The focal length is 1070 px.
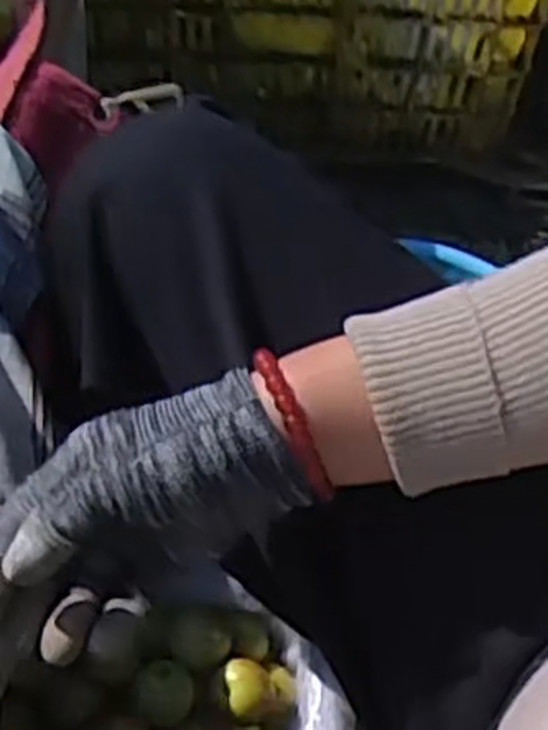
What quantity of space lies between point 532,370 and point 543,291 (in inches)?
1.19

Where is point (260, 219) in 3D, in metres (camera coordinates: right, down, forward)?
(-0.006, -0.065, 0.478)

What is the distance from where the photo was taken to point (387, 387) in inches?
15.23

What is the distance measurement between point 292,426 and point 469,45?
834 mm

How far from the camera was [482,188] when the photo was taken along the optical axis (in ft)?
3.940

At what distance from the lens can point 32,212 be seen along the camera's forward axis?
1.963 ft

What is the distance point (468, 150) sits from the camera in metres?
1.221

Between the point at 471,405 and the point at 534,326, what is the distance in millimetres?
36

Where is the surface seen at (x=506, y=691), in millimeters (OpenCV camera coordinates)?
(93, 132, 435)

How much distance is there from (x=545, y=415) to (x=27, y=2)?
512 millimetres

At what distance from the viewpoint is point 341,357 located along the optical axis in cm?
40.4

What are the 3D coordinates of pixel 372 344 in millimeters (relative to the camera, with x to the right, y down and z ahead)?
(36, -8, 398)

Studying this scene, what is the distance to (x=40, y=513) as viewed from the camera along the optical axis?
1.297ft

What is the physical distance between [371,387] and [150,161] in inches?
6.01

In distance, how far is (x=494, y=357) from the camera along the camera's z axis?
1.267 feet

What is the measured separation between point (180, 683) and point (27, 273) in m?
0.242

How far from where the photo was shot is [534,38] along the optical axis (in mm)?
1097

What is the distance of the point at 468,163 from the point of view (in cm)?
121.6
